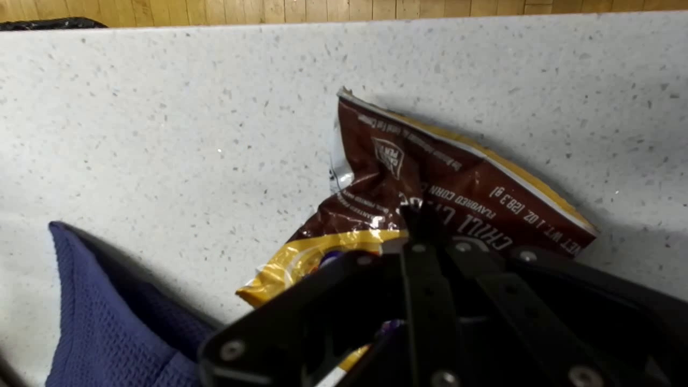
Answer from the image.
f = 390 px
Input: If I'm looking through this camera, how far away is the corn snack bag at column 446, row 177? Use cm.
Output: ~16.0 cm.
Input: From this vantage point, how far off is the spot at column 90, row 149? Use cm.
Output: ~23.4 cm.
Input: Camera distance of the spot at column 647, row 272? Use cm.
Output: ~17.4 cm.
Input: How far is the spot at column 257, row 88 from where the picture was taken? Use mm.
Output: ~193 mm.
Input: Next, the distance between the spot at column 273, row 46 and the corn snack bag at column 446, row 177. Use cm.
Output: ~10.0 cm.
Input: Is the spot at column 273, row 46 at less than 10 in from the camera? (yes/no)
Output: Yes.
